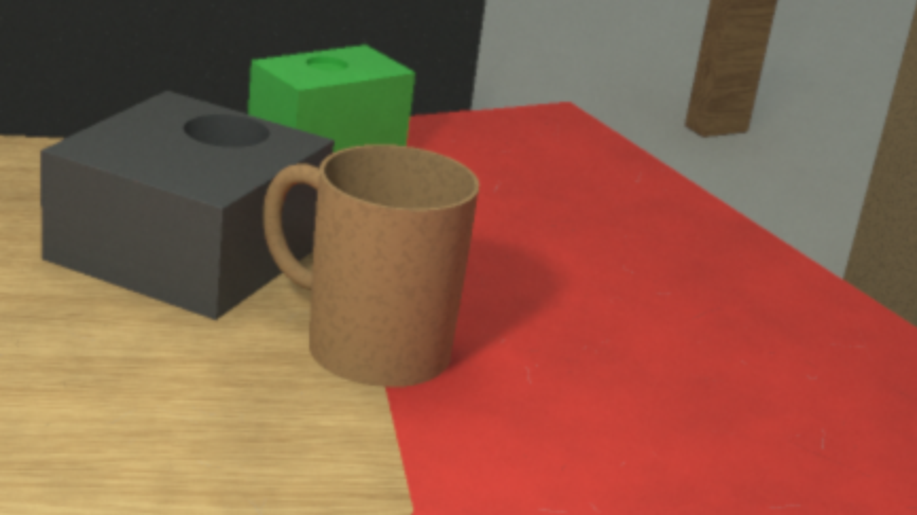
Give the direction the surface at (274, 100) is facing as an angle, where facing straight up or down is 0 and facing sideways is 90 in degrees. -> 90°
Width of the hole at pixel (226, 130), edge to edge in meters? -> 0.050 m
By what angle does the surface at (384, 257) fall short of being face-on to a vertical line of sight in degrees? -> 89°
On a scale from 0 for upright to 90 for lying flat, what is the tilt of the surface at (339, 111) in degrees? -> 0°
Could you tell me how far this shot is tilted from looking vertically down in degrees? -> 64°
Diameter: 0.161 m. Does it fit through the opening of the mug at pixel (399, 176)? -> No
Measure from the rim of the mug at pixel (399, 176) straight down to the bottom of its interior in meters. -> 0.099 m
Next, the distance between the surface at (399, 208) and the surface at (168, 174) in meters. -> 0.154 m
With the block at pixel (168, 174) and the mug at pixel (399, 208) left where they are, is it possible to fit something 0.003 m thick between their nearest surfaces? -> Yes
